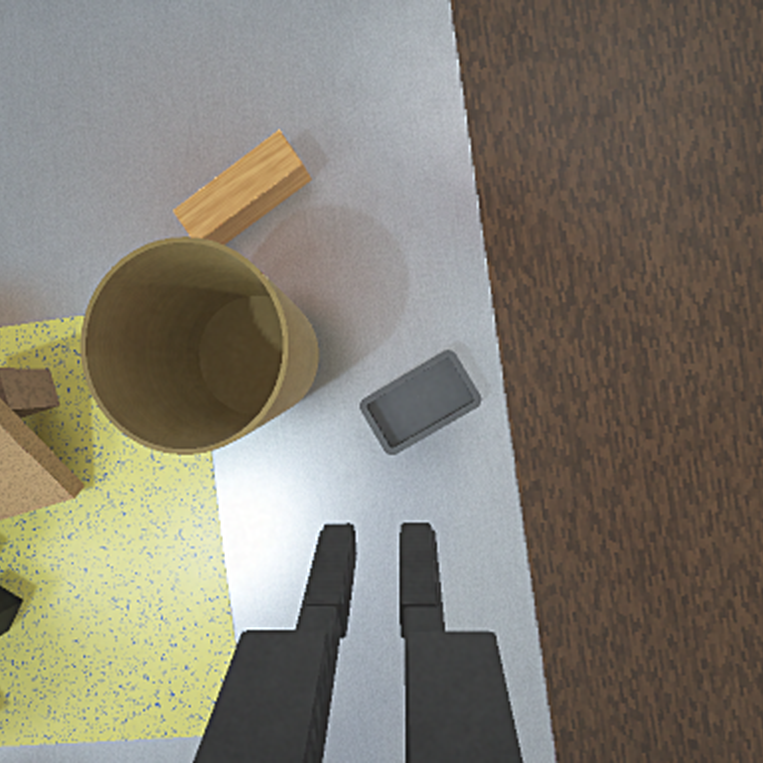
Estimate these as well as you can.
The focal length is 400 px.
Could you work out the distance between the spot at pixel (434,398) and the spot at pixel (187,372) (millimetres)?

210

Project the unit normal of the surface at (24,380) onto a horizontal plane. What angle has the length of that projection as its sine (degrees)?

90

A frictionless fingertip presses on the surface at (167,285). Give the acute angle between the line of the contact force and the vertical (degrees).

84

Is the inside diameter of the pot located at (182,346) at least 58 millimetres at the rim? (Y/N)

Y

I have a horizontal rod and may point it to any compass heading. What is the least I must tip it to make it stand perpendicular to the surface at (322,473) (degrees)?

90

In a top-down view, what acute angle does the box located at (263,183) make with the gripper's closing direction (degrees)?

33

